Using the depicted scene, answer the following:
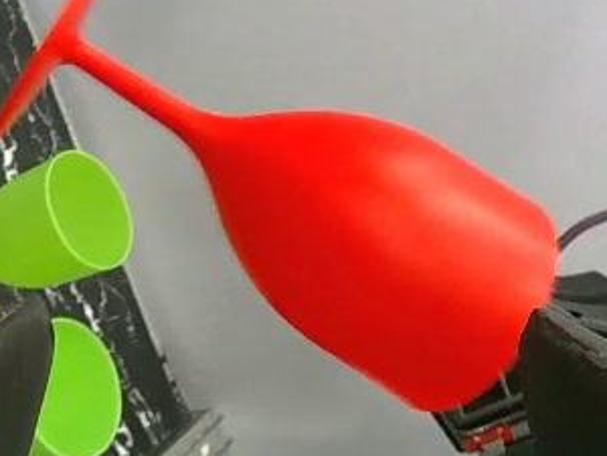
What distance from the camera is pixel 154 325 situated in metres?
0.848

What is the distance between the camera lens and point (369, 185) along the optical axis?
24.0cm

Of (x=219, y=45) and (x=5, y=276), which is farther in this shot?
(x=219, y=45)

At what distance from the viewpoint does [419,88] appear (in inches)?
28.64

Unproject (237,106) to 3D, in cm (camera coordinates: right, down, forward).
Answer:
(-6.6, -12.1, 79.3)

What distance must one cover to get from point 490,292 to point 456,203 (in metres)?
0.029

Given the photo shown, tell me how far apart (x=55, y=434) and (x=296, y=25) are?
0.450 metres

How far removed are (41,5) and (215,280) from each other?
0.347 metres

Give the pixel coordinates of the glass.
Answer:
(367, 240)

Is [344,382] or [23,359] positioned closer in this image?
[23,359]

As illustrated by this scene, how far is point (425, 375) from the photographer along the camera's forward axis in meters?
0.260

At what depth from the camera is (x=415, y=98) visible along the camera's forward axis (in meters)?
0.731

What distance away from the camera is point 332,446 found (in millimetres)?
845

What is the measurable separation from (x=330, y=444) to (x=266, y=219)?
645 mm

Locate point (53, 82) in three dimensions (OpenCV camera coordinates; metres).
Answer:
(-0.265, -0.154, 0.832)

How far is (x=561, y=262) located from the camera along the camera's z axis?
0.718 m

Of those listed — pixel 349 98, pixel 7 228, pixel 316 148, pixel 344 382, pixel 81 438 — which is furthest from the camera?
pixel 344 382

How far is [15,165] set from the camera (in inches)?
28.14
